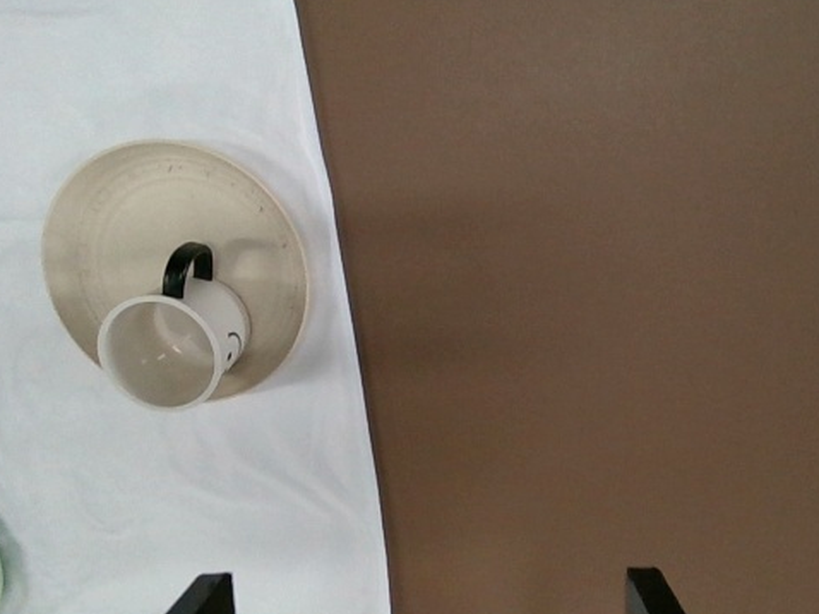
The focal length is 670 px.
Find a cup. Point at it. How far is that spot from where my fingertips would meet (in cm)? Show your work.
Where the fingertips would meet: at (431, 582), depth: about 16.4 cm
Cup: at (168, 345), depth: about 58.5 cm
Forward = object depth - fingertip depth = 58.5 - 16.4 = 42.1 cm
Right of the fingertips: about -26.1 cm
Down from the fingertips: about -5.5 cm
Straight-line distance = sqrt(forward^2 + right^2 + down^2) = sqrt(42.1^2 + (-26.1)^2 + (-5.5)^2) = 49.8 cm
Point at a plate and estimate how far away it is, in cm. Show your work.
Position in the image: (141, 199)
Edge pixels: (47, 224), (305, 301)
Apparent size = sqrt((305 - 47)^2 + (301 - 224)^2) = 269 px
Actual size: about 22.8 cm
Distance = focal length * actual size / apparent size = 670 * 22.8 / 269 = 56.8 cm
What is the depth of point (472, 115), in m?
0.538
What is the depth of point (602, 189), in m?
0.553
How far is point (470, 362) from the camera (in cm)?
60.4
